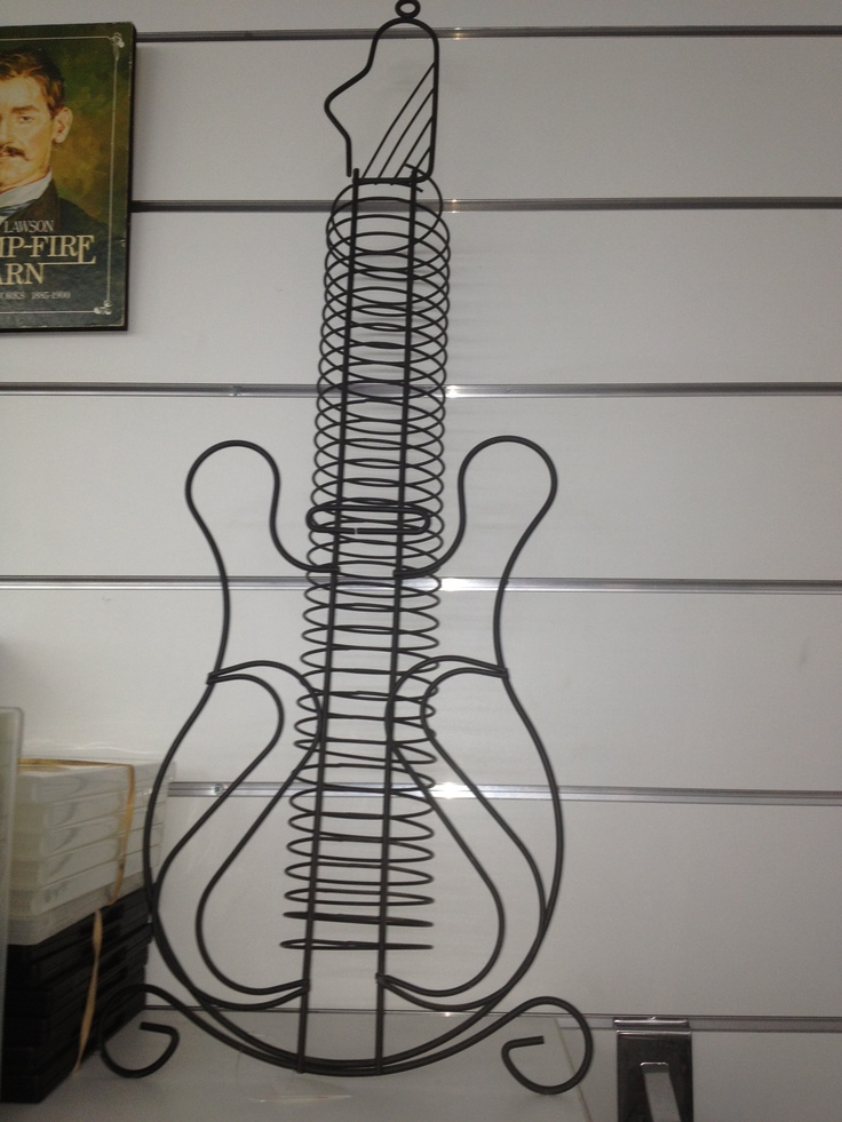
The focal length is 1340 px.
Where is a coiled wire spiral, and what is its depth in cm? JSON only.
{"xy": [370, 558], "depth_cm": 91.1}
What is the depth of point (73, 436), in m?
1.039
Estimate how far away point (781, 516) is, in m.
1.020
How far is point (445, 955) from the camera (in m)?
0.978
